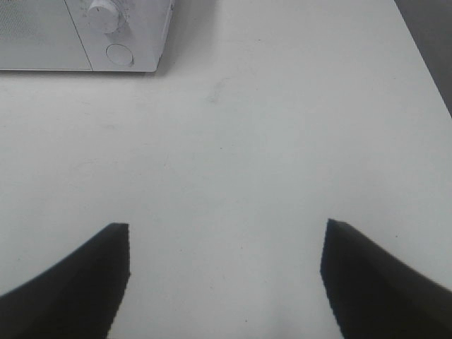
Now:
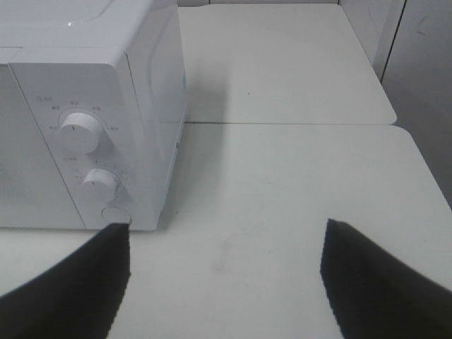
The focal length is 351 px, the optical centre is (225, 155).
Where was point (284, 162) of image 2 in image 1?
[273, 23]
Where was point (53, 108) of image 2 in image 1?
out of view
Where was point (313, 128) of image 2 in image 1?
out of view
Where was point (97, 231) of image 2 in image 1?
[103, 76]
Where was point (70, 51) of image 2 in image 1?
out of view
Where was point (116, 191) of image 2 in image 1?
[118, 21]
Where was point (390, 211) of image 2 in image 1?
[366, 58]
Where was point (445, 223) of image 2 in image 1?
[415, 66]
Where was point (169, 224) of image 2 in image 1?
[167, 71]
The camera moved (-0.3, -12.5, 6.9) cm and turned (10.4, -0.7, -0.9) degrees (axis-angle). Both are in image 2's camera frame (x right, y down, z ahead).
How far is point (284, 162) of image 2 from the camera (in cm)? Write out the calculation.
Match in image 1: (273, 23)
Lens distortion: small
Corrected for the turn = (273, 23) rotated by (-10.4, 0.7, 0.9) degrees = (276, 92)
Parallax in y = 92 - 162 = -70 px
Pixels from centre = 92 - 155 = -63 px
Depth = (focal length * move down - pixels from centre * move ahead) / parallax = (351 * (-12.5) - (-63) * 6.9) / (-70) = (-4387.5 - (-434.7)) / (-70) = -3952.8 / (-70) = 56.5 cm
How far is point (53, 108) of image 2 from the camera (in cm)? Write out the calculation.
Match in image 1: out of view, so can't triangulate
Estimated depth ~ 33.3 cm
